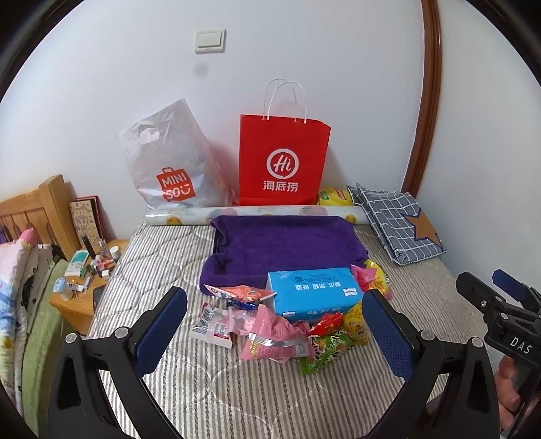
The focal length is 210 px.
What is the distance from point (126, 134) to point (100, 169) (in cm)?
32.0

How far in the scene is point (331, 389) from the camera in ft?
0.76

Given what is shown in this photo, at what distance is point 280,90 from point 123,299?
26.41 inches

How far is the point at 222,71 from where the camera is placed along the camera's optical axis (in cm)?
46.0

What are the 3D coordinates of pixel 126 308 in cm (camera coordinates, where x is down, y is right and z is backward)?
(14.8, -27.7, -29.7)

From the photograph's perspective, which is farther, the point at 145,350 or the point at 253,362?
the point at 253,362

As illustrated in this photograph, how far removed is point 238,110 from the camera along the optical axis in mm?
541

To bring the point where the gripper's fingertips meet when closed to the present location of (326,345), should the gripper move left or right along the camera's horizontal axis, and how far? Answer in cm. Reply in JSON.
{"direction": "right", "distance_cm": 7.3}

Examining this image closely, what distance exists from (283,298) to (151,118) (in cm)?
43.5

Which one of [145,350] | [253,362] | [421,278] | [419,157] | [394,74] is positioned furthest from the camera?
[419,157]

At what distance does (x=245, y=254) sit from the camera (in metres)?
0.46

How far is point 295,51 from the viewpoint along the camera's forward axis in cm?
45.0

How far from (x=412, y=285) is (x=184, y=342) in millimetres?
500

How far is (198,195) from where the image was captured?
20.00 inches

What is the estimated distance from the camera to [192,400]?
7.78 inches

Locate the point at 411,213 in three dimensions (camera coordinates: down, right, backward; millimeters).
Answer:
(-59, 478, -610)

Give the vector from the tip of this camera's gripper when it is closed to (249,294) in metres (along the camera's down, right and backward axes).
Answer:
(0.062, -0.037, -0.170)

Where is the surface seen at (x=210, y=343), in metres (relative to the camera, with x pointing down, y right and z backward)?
(0.179, -0.101, -0.280)

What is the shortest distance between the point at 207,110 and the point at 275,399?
69.5 centimetres

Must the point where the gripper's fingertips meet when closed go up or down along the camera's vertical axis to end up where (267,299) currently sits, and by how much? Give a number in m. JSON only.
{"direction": "down", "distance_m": 0.077}

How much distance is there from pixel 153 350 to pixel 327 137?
0.55 m

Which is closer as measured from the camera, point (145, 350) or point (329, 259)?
point (145, 350)

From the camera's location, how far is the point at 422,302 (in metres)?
0.37

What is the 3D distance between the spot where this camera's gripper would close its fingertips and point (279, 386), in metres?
0.21

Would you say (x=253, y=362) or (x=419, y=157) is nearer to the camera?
(x=253, y=362)

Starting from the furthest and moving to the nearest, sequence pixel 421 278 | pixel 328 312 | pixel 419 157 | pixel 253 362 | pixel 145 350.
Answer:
1. pixel 419 157
2. pixel 421 278
3. pixel 328 312
4. pixel 253 362
5. pixel 145 350

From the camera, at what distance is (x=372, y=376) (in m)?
0.24
